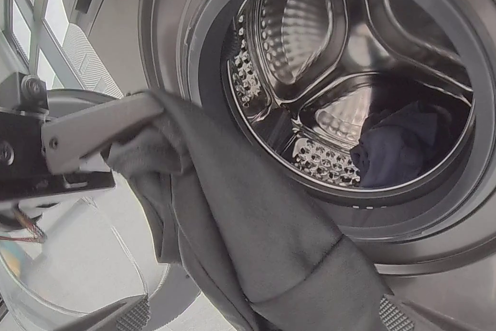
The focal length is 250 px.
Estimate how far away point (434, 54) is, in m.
0.341
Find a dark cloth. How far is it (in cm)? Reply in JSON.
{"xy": [278, 269], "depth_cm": 12.6}
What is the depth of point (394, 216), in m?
0.269
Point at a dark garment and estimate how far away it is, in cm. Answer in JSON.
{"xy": [396, 148], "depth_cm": 32.5}
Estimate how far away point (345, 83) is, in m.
0.468
